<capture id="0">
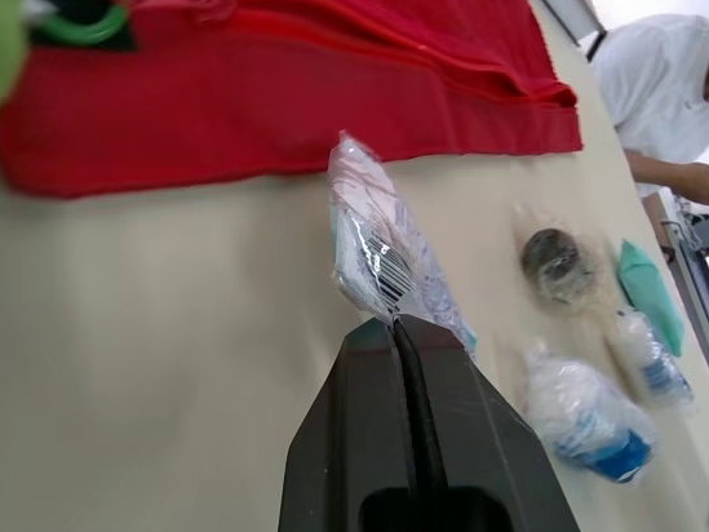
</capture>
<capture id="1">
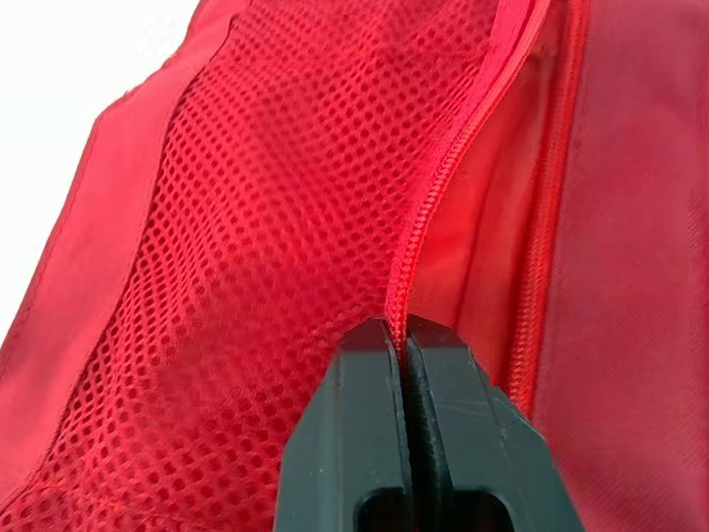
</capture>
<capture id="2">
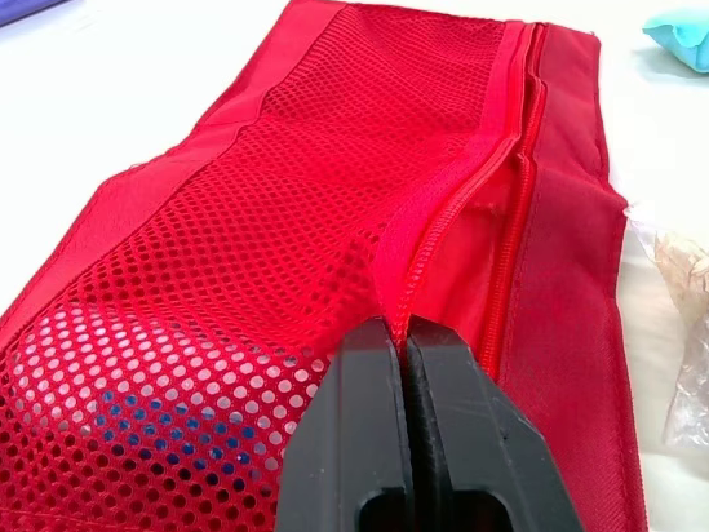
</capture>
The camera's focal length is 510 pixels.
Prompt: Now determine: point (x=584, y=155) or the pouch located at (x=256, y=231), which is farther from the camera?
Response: point (x=584, y=155)

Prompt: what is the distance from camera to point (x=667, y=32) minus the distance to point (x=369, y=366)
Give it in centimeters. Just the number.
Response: 19.0

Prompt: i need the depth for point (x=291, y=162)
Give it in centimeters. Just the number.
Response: 18.1

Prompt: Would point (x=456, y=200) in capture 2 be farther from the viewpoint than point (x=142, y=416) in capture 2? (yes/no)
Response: Yes.

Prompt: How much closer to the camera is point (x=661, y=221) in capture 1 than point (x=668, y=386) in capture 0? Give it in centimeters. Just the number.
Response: 21.7

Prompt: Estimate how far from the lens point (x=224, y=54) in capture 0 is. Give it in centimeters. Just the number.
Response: 12.6

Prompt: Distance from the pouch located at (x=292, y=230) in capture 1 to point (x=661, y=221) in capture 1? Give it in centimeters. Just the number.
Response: 8.6

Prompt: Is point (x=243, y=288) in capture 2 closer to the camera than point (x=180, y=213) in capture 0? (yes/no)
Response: No.

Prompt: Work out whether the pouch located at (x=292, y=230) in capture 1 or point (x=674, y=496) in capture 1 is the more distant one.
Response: pouch located at (x=292, y=230) in capture 1

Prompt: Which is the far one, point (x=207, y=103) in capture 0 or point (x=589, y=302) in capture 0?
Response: point (x=589, y=302) in capture 0

